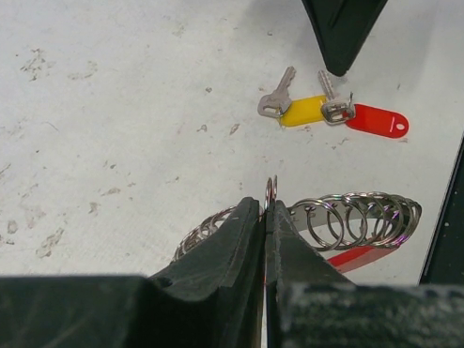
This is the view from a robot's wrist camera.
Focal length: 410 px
Input: Would a small leftward shift of the gripper, as seen by the wrist camera, take it away from or toward the red-tagged key seen at 378,122?
Output: Away from
Input: If I tell someone standing where the camera is to look right of the red-tagged key seen at 378,122 to find the bare silver key seen at 276,101, is that correct advice?
Output: No
